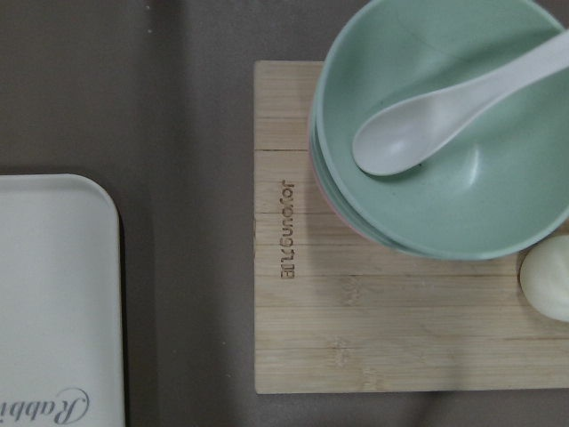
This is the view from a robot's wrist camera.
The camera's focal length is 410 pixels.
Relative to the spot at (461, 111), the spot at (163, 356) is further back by 8.8 cm.
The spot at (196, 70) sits 30.2 cm from the camera.
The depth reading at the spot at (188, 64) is 30.2 cm.
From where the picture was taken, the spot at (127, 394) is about 30.7 cm away.
